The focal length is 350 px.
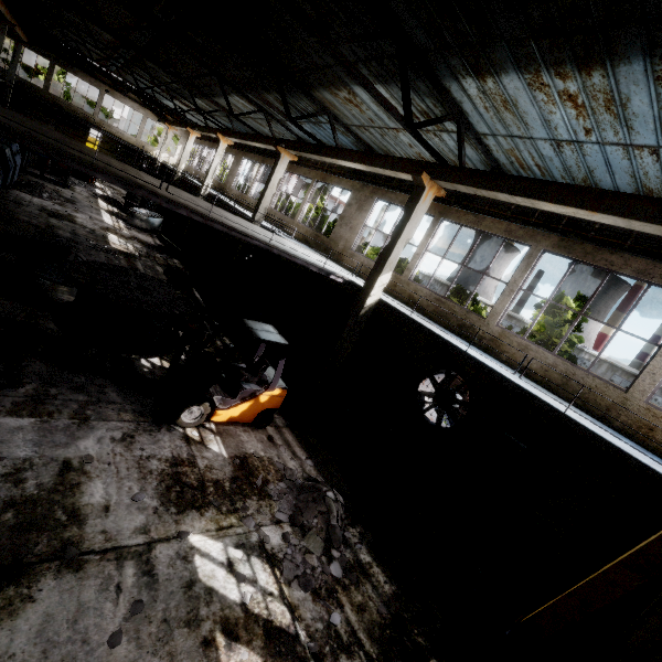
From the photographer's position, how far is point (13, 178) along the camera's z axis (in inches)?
725

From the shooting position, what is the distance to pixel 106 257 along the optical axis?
600 inches

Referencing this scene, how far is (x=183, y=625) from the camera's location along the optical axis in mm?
4376

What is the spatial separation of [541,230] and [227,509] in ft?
36.4

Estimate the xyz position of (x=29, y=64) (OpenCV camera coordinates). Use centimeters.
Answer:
(-2957, -2610, 3556)

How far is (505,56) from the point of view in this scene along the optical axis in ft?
22.7

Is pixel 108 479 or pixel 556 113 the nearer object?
pixel 108 479

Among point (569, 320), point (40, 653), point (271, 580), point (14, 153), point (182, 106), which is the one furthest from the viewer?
point (182, 106)

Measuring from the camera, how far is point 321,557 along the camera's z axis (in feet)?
20.4

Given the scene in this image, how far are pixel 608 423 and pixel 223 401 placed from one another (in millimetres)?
9248

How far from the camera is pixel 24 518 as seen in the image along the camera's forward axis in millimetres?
4675

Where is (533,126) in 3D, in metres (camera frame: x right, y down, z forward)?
(4.93, -4.97, 8.53)

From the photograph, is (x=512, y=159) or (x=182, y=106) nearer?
(x=512, y=159)

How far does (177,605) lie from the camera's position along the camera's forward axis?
4541 millimetres

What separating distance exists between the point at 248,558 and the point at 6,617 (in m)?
2.86

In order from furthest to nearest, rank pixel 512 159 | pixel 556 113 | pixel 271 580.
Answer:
pixel 512 159 → pixel 556 113 → pixel 271 580

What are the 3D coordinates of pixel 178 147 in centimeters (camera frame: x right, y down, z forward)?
(-1818, -2185, 4270)

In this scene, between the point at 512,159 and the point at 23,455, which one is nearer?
the point at 23,455

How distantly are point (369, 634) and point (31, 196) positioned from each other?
23.3 m

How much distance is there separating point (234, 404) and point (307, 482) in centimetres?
243

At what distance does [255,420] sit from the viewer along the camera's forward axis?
8.76 metres

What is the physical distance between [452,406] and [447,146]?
882cm

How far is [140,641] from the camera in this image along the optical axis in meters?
4.04
